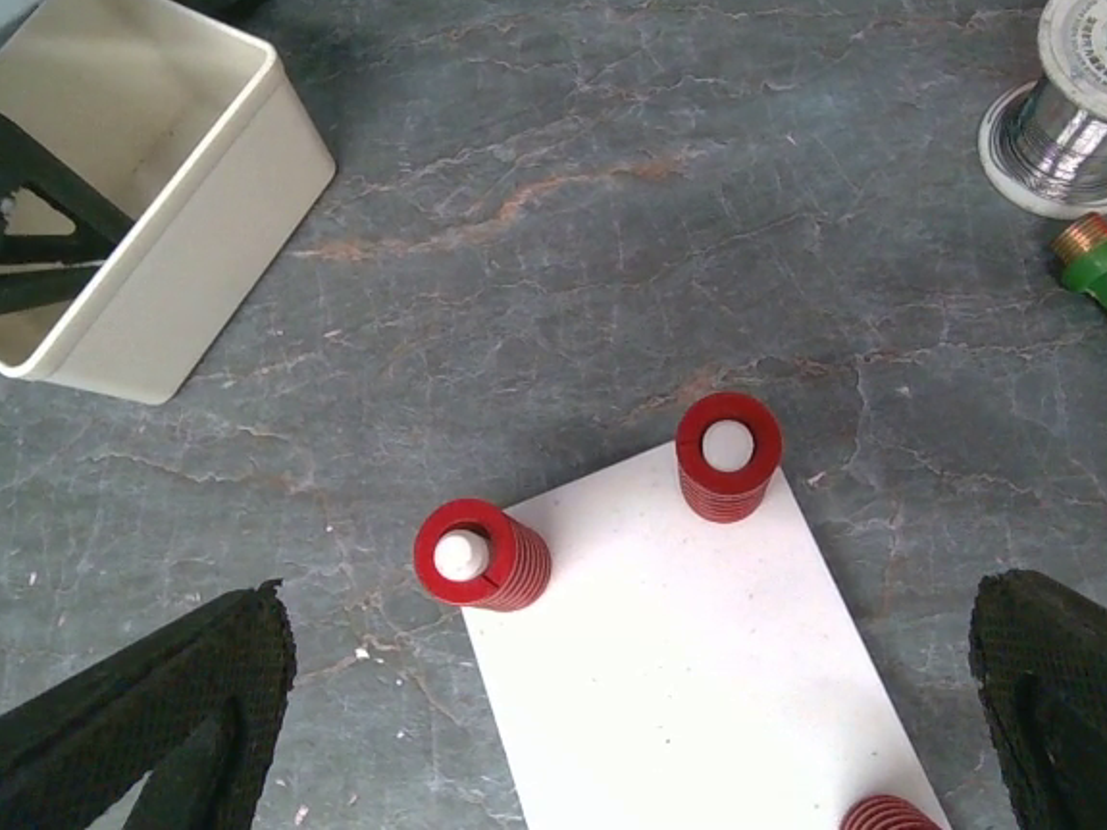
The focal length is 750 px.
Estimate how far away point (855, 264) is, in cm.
29.2
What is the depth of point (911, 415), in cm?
27.1
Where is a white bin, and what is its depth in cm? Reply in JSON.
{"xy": [195, 282], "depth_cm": 28.5}
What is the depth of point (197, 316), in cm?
29.5
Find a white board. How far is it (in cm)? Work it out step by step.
Pixel: (734, 725)
Edges: (506, 760), (850, 618)
Span in pixels = sqrt((850 - 506)^2 + (760 - 618)^2) = 372 px
Real span: about 12.0 cm
Distance from the camera = focal length * real span / span in pixels = 750 * 12.0 / 372 = 24.2 cm
